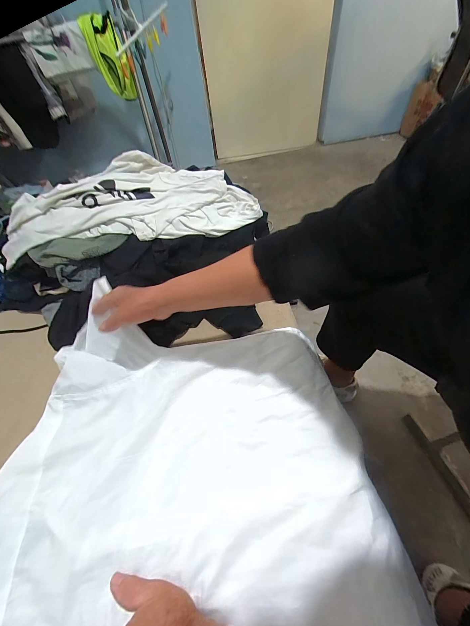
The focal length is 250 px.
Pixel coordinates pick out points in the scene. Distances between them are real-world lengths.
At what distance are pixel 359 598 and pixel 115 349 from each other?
49.6 centimetres

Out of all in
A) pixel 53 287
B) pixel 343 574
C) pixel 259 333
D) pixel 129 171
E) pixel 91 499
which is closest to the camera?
pixel 343 574

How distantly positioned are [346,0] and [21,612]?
2682 millimetres

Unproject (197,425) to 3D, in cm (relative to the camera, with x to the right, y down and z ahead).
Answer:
(-6.4, 19.1, 42.0)

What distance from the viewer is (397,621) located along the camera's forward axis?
0.921ft

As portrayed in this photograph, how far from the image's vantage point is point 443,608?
0.44 metres

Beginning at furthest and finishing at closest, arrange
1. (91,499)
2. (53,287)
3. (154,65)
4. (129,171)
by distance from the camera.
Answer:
(154,65) → (129,171) → (53,287) → (91,499)

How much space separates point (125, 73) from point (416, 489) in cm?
186.4

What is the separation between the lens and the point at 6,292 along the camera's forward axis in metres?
0.63

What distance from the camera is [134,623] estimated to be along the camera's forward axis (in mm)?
272

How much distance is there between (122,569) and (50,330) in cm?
47.5

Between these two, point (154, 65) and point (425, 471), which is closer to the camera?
point (425, 471)

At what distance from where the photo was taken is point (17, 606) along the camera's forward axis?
0.30 meters

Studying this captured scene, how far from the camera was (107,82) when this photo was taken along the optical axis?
43.36 inches

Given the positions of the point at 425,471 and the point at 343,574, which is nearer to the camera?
the point at 343,574

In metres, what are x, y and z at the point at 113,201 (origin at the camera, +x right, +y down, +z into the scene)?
(-0.292, -0.268, 0.590)

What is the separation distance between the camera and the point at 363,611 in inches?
11.19

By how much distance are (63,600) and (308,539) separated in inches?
12.21

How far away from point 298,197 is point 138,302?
1781 millimetres

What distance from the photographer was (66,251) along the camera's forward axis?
0.54 meters

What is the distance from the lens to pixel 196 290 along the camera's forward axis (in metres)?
0.39

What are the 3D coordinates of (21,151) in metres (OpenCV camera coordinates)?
(-1.066, -0.805, 1.222)

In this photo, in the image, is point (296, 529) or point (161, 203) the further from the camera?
point (161, 203)
